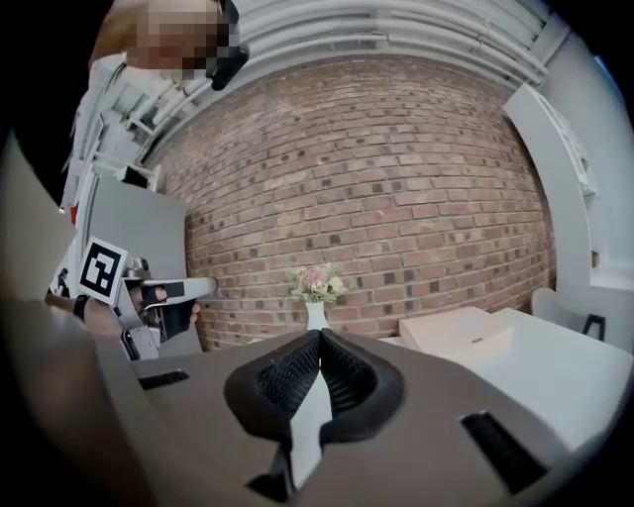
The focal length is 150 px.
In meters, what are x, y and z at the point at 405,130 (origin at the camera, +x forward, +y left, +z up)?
(0.530, -0.419, 0.605)

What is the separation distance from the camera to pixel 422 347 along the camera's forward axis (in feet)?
1.07

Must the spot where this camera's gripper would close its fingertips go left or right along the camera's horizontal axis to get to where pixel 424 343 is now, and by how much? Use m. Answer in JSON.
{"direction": "right", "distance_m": 0.311}

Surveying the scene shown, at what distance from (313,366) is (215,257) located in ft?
2.74

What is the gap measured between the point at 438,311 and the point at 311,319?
514 millimetres

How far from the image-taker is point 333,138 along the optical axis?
598mm

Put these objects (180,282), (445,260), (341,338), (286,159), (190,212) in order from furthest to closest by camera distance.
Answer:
(190,212), (286,159), (445,260), (180,282), (341,338)

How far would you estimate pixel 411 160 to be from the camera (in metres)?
0.53

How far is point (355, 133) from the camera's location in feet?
1.90

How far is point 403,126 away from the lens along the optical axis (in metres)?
0.53

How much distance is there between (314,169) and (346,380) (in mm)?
708

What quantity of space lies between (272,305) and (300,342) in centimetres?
61.1

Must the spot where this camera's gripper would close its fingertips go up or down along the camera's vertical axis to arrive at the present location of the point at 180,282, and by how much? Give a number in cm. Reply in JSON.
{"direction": "up", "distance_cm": 1.9}

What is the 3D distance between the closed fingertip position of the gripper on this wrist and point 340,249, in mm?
494

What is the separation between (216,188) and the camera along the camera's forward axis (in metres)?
0.73

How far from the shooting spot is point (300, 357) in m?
0.08

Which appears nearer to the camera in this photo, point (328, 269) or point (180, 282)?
point (180, 282)

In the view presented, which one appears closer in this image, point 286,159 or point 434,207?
point 434,207

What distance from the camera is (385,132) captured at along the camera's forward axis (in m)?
0.55

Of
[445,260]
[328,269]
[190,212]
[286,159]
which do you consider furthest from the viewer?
[190,212]

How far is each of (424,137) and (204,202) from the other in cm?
124.0

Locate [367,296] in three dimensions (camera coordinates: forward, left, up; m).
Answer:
(0.560, -0.191, -0.158)

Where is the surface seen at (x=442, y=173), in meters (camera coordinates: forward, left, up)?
(0.501, -0.549, 0.366)

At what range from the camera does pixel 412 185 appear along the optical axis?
53.0 cm

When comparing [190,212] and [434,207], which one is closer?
[434,207]

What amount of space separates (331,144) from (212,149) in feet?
2.68

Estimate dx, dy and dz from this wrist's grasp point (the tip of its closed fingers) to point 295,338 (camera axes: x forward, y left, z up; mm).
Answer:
(-15, 8, -2)
